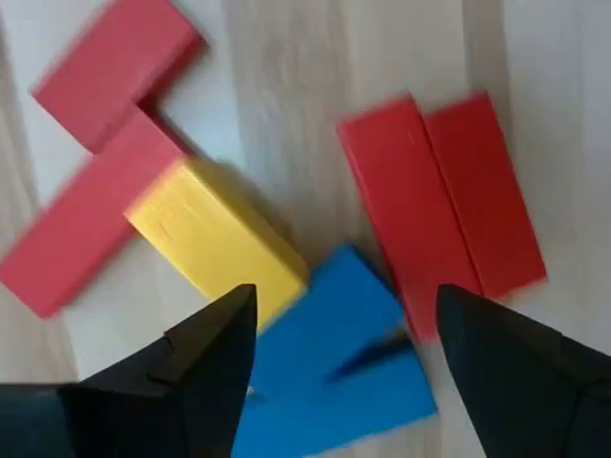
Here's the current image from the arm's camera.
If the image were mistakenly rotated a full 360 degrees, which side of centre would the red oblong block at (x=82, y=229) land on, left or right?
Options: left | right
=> left
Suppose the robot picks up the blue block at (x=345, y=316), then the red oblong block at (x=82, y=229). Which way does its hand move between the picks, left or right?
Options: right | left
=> left
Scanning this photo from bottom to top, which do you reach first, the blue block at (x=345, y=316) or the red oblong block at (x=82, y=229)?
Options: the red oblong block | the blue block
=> the blue block
